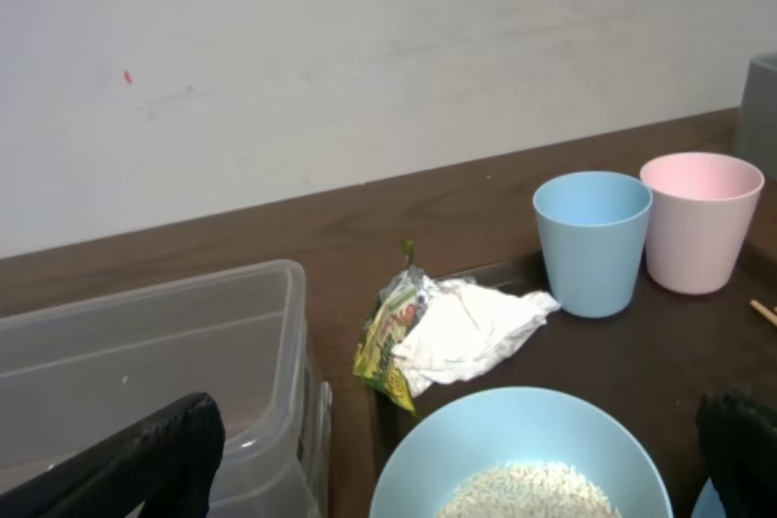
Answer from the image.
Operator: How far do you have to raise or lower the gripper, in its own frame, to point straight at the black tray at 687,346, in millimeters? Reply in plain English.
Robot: The up/down offset of the black tray at 687,346 from the tool axis, in the gripper's frame, is 131 mm down.
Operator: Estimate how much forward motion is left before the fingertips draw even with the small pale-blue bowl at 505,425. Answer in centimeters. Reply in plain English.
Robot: The remaining forward travel before the fingers are even with the small pale-blue bowl at 505,425 is 11.2 cm.
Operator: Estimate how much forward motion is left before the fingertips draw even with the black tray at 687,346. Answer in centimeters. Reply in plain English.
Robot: The remaining forward travel before the fingers are even with the black tray at 687,346 is 18.9 cm.
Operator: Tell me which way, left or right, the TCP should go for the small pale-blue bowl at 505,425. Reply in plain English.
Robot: To bring the tool in line with the small pale-blue bowl at 505,425, nudge it right.
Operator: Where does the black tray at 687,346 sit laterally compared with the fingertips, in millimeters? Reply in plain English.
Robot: Seen from the wrist camera, the black tray at 687,346 is offset from the fingertips by 145 mm to the right.
